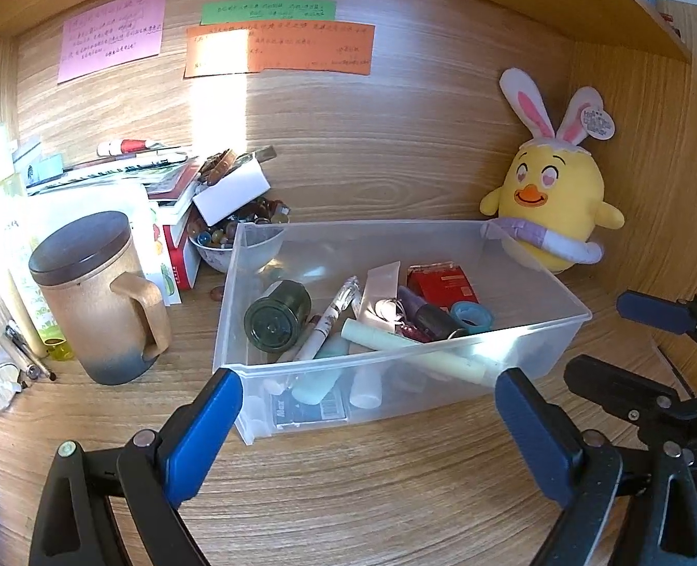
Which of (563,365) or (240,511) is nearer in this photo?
(240,511)

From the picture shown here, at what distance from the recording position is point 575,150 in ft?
0.966

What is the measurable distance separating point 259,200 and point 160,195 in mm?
121

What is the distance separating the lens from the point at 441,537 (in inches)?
5.23

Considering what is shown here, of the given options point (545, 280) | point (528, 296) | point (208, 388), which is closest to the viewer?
point (208, 388)

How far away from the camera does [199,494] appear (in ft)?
0.480

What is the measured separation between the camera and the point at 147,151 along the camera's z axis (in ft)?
0.838

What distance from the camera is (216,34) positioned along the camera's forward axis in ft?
0.784

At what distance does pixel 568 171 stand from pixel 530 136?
0.431ft

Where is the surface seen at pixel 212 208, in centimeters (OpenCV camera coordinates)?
(-13.1, -7.1, 27.9)

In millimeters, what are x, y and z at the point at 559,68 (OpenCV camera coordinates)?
(313, -329, 320)

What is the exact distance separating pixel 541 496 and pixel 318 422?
0.524 feet

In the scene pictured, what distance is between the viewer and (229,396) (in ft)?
0.329

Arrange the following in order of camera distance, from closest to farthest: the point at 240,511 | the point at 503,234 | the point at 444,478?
the point at 240,511, the point at 444,478, the point at 503,234

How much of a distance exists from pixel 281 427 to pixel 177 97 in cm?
33.9

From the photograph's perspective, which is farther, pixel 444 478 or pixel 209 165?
pixel 209 165

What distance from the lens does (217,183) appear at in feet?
0.894

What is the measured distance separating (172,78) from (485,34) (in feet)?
1.256

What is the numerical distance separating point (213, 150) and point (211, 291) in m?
0.160

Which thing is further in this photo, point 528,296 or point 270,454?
point 528,296

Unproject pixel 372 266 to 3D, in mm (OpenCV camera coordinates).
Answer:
(24, -16, 312)

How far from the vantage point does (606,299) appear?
0.331 m

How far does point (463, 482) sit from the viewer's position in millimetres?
162
